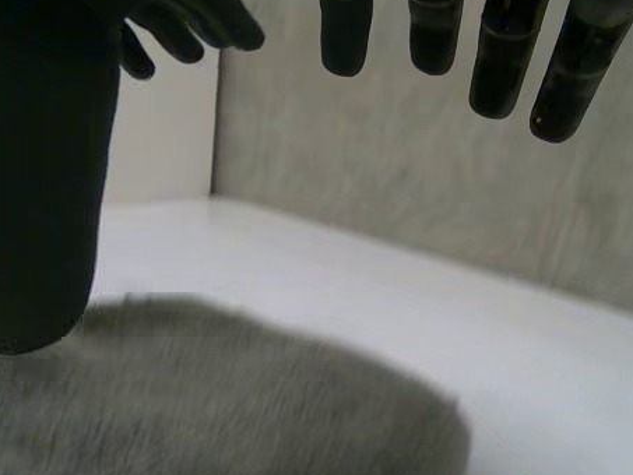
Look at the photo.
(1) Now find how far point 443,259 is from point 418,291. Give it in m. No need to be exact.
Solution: 0.15 meters
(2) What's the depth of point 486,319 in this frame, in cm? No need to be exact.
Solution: 51 centimeters
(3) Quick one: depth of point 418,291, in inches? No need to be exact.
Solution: 22 inches
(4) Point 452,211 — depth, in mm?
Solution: 689 millimeters
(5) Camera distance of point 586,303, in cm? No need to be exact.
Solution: 59 centimeters
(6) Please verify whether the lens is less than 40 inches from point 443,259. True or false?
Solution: True
